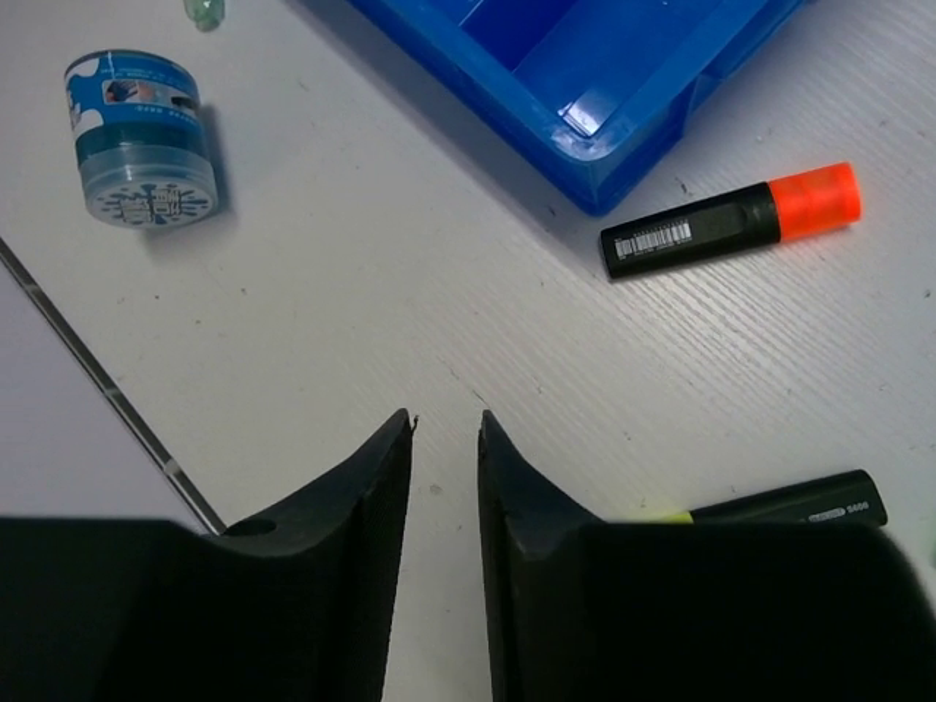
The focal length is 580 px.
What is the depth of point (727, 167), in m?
0.260
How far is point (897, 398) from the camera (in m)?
0.238
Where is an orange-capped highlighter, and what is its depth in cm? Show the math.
Position in the image: (810, 204)
Opposite edges: (725, 195), (738, 250)
Size in the image = sqrt((738 - 725)^2 + (250 - 195)^2) = 57 px
Actual size ≈ 2.5 cm
Depth = focal length * actual size / size in the image = 580 * 2.5 / 57 = 25.4 cm
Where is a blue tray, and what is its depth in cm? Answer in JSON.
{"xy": [593, 87], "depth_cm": 27.3}
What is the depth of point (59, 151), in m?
0.364
